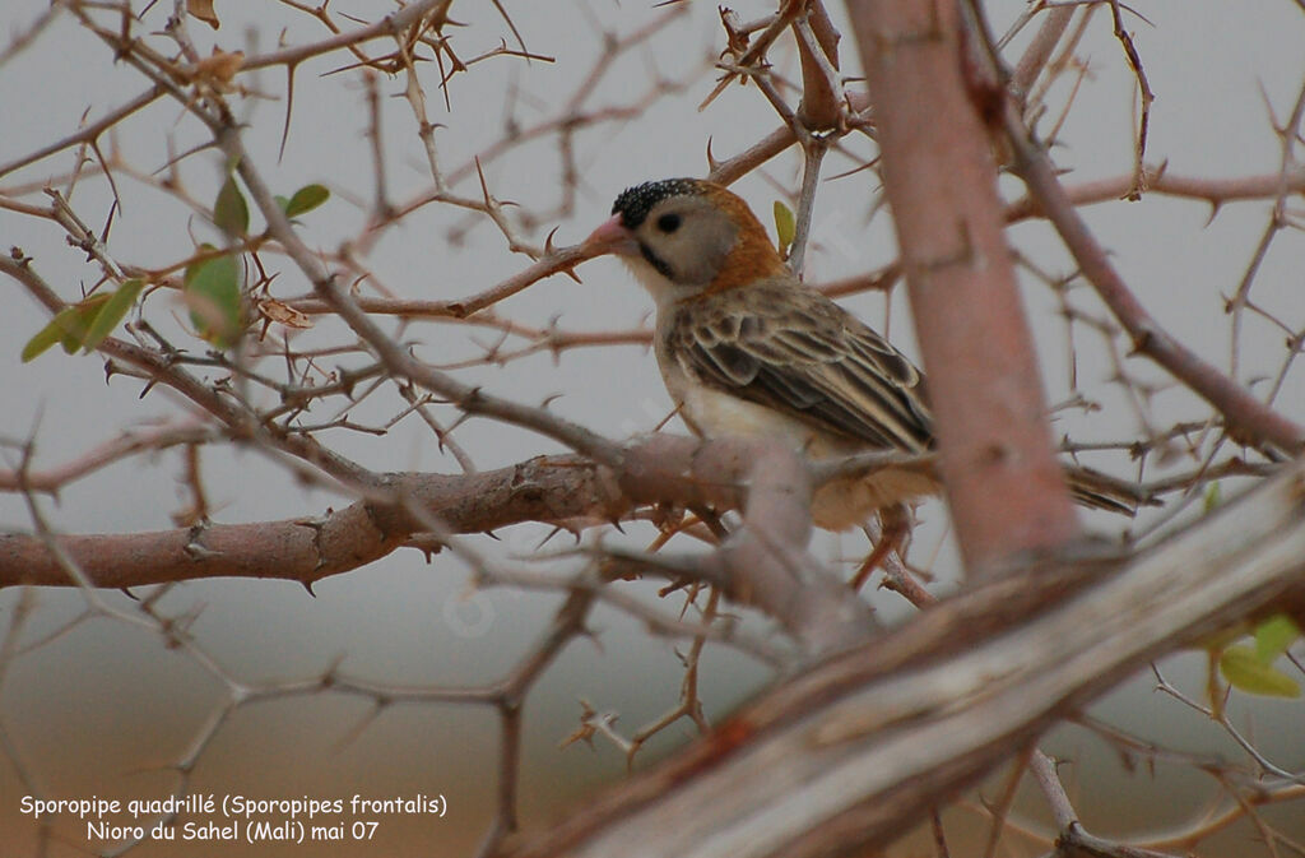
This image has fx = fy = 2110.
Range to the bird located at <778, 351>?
The depth at the bird located at <778, 351> is 381 millimetres.
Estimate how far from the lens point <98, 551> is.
The camera sees point <98, 551> at a depth of 318 millimetres.
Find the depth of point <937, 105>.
Measured from the camera, point <937, 105> is 206 millimetres away.
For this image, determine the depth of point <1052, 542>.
The distance between the lens and point <1052, 542> is 197 millimetres.
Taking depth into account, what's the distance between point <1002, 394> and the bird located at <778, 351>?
The bird located at <778, 351> lies at a distance from point <1002, 394> of about 180 millimetres.
